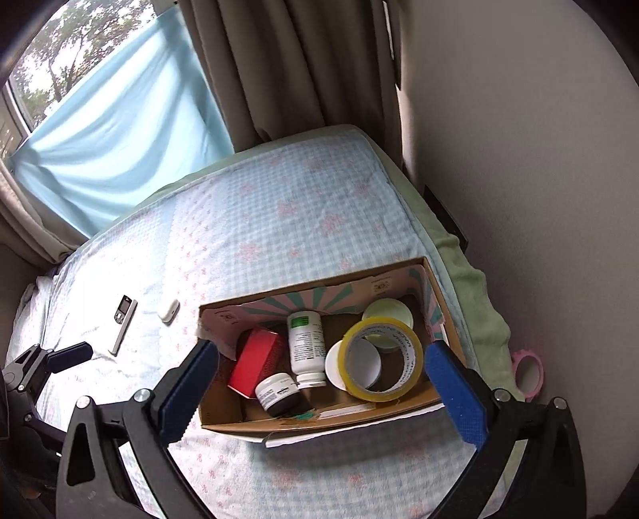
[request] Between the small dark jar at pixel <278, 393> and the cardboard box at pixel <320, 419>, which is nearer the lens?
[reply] the cardboard box
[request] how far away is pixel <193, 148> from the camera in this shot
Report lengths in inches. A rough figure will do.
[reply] 32in
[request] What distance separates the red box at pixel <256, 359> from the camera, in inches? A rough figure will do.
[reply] 13in
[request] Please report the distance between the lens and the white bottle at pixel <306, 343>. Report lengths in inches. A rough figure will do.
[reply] 12in
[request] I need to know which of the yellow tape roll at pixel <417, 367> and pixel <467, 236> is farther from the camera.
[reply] pixel <467, 236>
